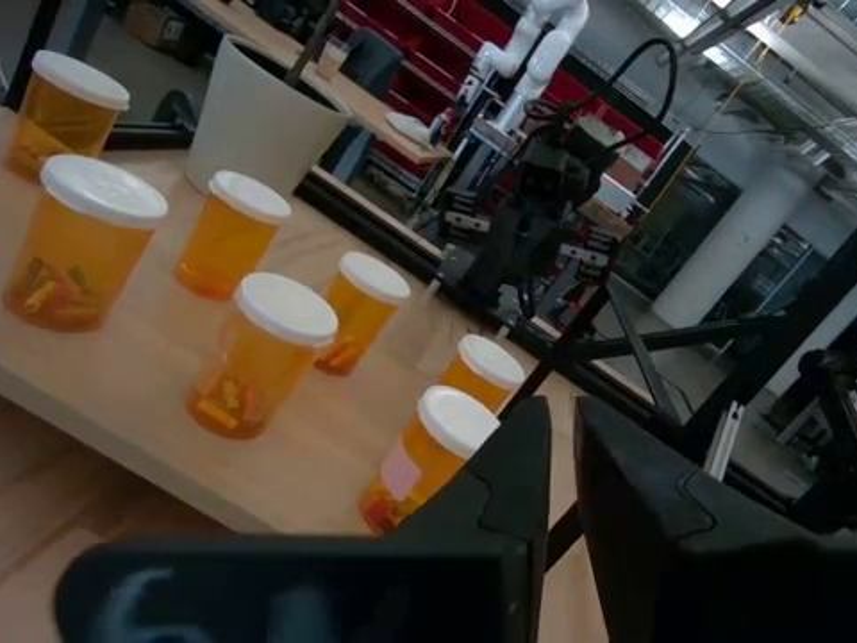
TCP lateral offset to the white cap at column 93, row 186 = left 18.3cm
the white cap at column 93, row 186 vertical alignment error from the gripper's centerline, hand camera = up 2.9cm
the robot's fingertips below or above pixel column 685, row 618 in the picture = above
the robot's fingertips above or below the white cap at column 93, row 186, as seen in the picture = below
